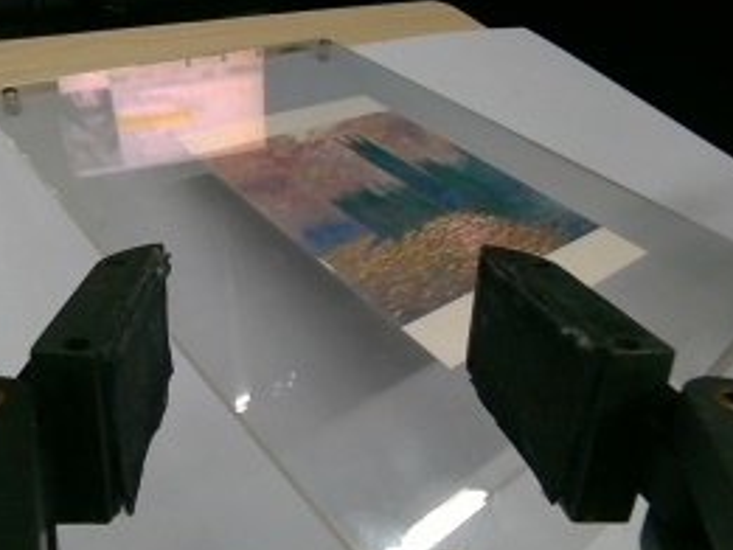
For pixel <74, 99> and pixel <96, 346>, how much farther from the camera is the first? about 9.9 in
For pixel <526, 68> and pixel <15, 166>, how much farther from the camera is the first? about 10.5 in
For pixel <172, 470> and pixel <46, 380>, how much farther from the camera is the first? about 5.4 in
